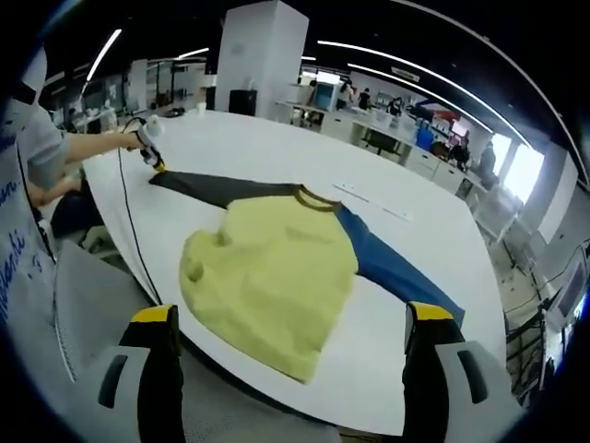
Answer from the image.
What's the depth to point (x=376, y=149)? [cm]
307.5 cm
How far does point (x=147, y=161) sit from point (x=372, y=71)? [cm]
703.5 cm
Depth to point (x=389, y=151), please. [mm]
2926 mm
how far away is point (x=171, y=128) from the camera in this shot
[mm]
947 mm
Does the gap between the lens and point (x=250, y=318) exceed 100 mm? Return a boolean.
True
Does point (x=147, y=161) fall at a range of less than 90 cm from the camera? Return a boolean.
True
